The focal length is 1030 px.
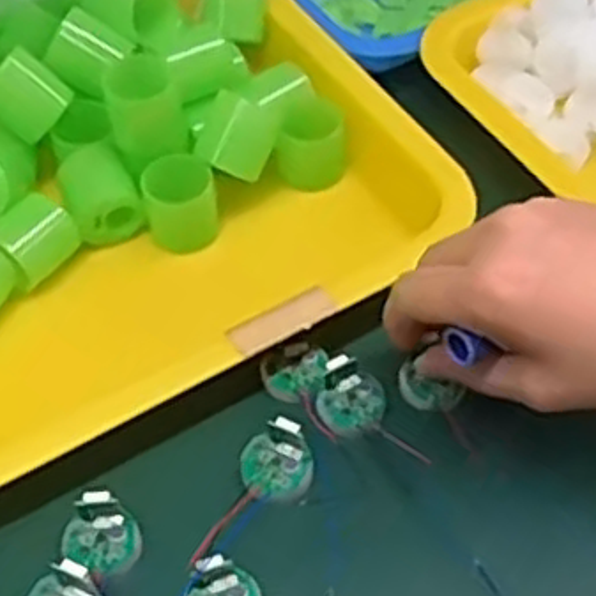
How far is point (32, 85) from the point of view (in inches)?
16.62

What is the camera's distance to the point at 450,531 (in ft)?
1.151

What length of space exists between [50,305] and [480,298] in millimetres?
184

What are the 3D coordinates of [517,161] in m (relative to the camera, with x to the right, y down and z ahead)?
(0.089, -0.055, 0.418)

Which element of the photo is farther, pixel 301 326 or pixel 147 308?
pixel 147 308

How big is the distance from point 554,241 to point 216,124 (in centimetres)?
16.6

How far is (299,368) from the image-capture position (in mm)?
386

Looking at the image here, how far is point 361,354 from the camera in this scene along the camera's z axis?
0.386 m

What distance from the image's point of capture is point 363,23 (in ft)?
1.669

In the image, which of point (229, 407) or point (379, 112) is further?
point (379, 112)

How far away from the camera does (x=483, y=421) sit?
37.8 cm

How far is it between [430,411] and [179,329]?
0.362 ft

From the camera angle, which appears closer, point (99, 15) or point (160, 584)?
point (160, 584)

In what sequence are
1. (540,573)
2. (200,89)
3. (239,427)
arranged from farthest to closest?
(200,89), (239,427), (540,573)

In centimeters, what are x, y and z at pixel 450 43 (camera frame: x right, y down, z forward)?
(6.8, -11.3, 46.0)

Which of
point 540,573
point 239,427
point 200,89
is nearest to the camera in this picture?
point 540,573

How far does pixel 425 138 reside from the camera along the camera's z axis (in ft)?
1.388

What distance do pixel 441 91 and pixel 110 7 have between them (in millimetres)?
144

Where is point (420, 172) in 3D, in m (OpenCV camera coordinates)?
(0.049, -0.051, 0.417)

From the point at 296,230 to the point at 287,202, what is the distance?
0.013 meters

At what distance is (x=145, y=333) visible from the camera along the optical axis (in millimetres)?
418

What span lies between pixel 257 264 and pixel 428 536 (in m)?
0.142

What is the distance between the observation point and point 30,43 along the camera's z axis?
1.527 feet
